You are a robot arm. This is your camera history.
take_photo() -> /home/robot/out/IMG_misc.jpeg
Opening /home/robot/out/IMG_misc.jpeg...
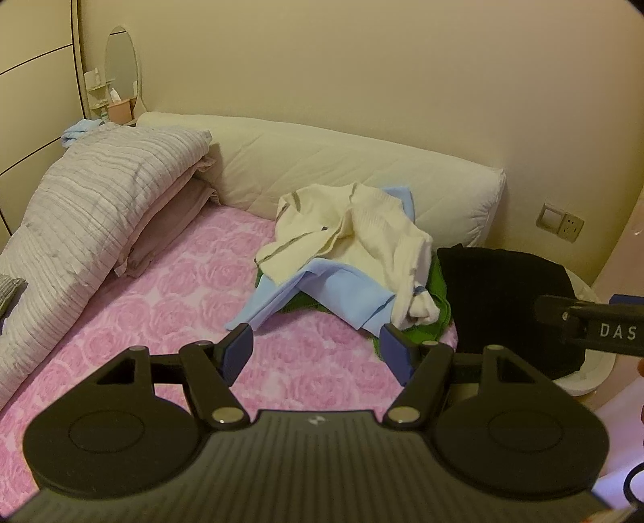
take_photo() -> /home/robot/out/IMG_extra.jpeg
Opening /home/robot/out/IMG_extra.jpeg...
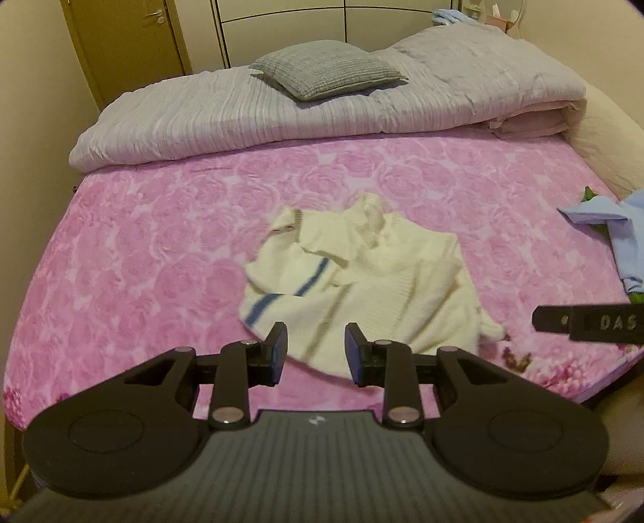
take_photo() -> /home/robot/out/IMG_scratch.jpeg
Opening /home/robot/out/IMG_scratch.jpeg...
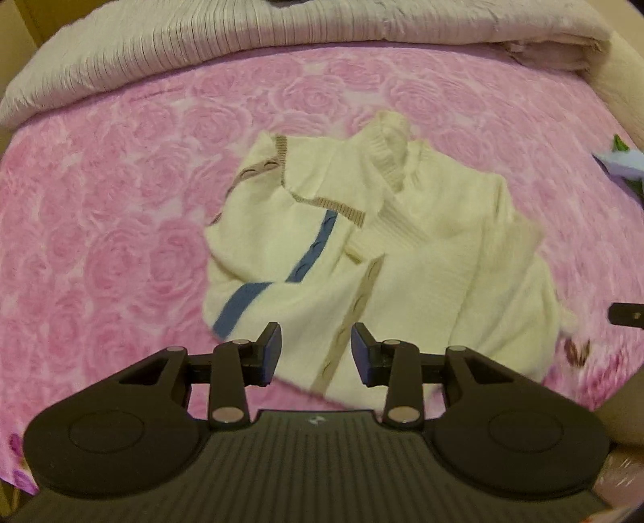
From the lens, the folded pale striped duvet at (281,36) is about 51.5 cm away.
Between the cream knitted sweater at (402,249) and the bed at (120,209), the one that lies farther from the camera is the bed.
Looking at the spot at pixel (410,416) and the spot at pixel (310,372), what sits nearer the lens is the spot at pixel (410,416).
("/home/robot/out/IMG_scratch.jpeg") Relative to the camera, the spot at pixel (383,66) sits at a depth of 53.3 cm.
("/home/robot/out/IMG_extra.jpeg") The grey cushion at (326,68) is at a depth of 82.2 cm.
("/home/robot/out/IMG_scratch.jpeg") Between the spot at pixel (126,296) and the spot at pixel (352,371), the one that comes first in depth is the spot at pixel (352,371).
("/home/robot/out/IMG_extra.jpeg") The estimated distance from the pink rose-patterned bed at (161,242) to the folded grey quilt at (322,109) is 58.7 cm.
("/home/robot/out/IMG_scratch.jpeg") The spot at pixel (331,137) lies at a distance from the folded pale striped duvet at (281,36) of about 32.2 cm.
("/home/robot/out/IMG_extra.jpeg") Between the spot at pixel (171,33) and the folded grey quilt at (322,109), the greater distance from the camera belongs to the spot at pixel (171,33).
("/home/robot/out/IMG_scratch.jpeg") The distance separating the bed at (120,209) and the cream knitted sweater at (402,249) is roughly 42.1 cm.
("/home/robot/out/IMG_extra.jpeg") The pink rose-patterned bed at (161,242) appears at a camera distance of 67.7 cm.
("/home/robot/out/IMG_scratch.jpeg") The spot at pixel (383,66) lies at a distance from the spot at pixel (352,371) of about 58.9 cm.
